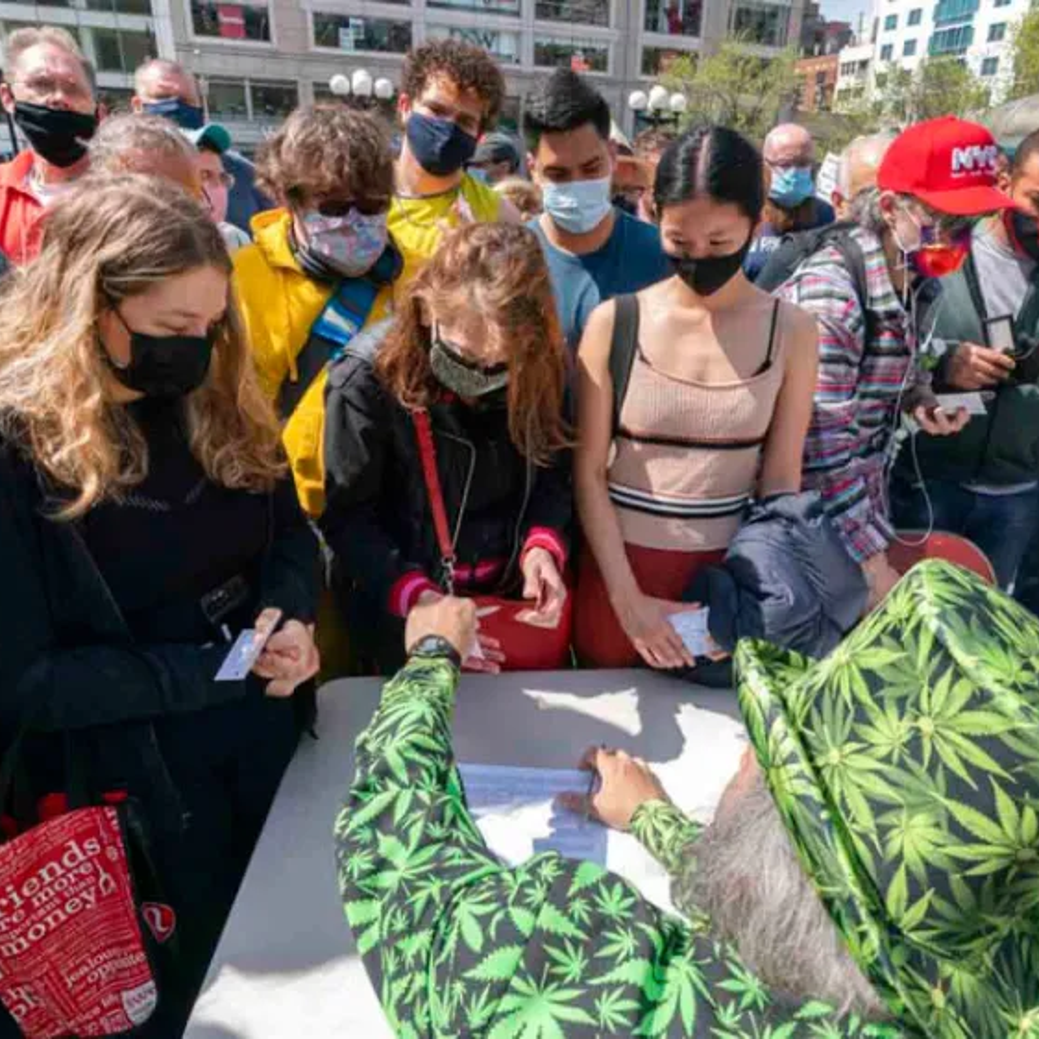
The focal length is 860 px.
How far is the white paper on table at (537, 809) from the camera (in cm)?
150.0
